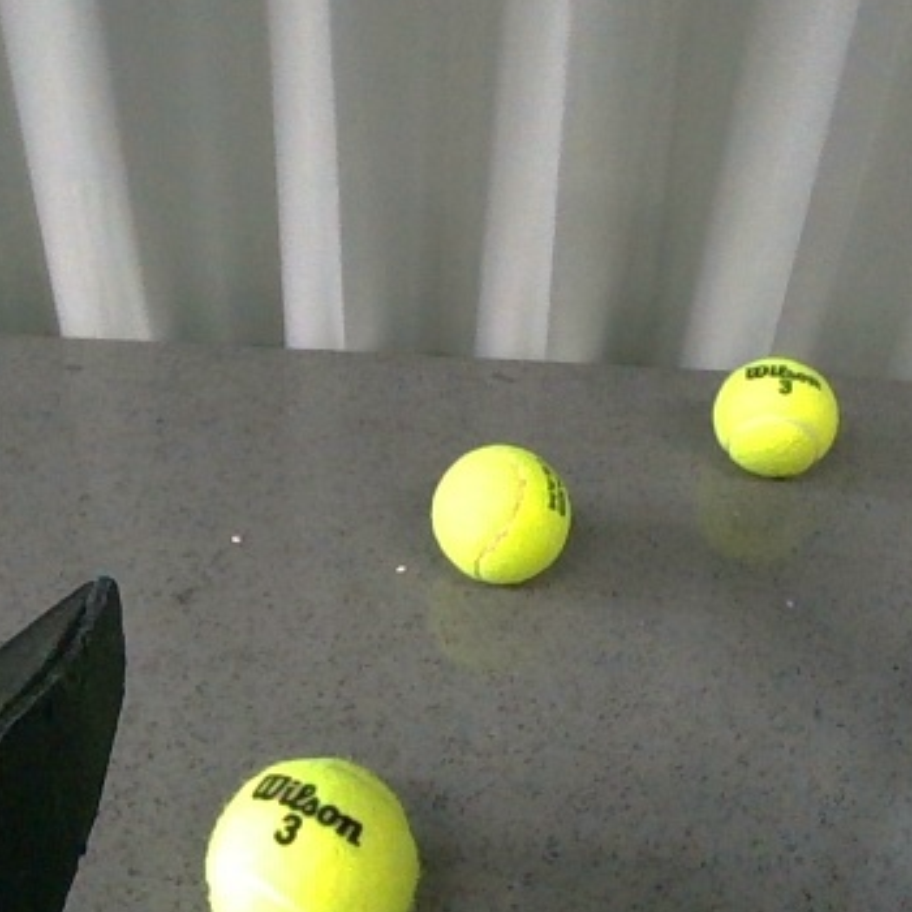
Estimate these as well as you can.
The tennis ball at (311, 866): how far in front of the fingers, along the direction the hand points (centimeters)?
12.4 cm.
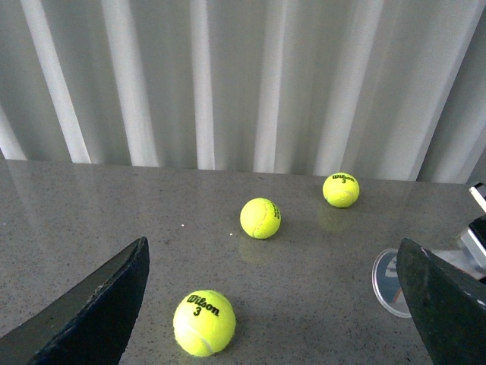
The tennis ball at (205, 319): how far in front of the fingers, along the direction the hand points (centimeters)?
12.4 cm.
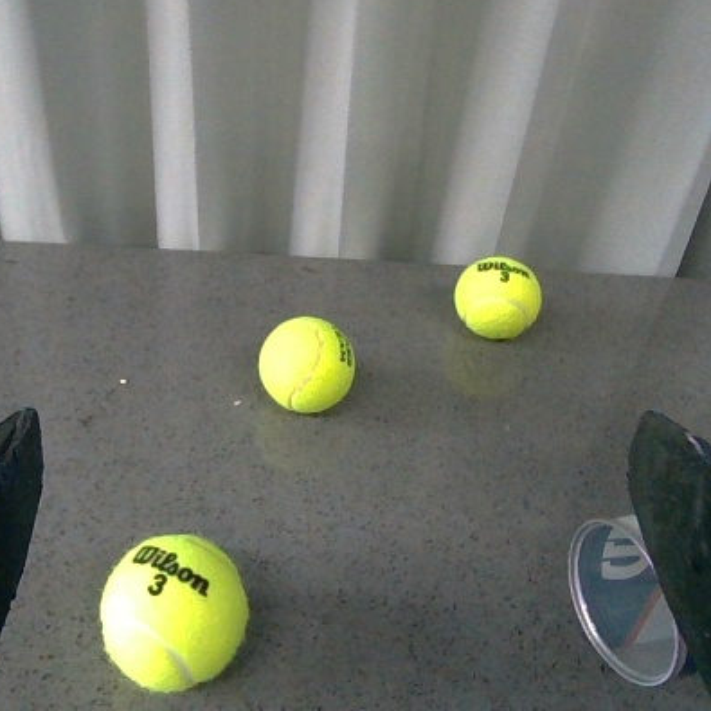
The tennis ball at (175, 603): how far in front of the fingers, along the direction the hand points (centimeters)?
12.4 cm.
